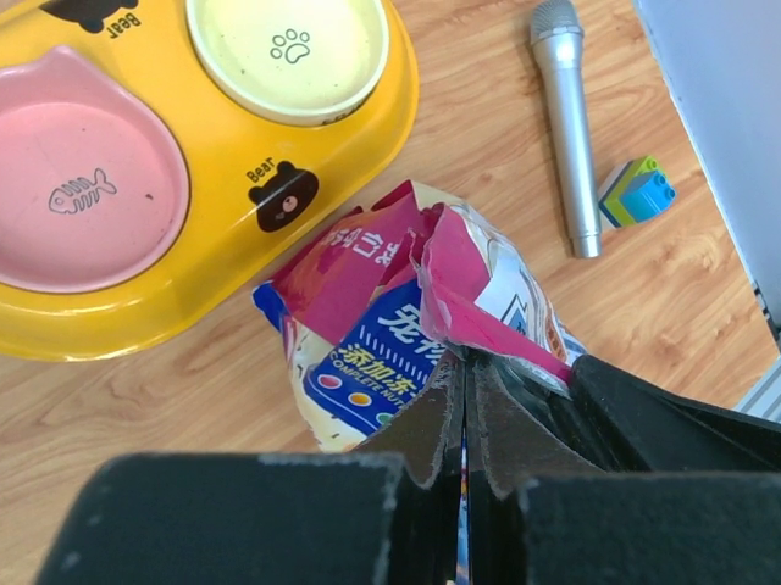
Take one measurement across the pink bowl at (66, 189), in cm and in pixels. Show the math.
Physical span ≈ 13.3 cm
Edge pixels: (65, 48), (65, 291)
Apparent span = 291 - 48 = 243 px
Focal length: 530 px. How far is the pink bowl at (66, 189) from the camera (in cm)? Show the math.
Depth = focal length * physical span / apparent span = 530 * 13.3 / 243 = 29.0 cm
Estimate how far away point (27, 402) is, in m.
0.321
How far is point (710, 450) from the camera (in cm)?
13.2
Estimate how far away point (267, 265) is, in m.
0.382
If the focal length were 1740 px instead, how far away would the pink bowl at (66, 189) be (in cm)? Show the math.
Depth = focal length * physical span / apparent span = 1740 * 13.3 / 243 = 95.2 cm
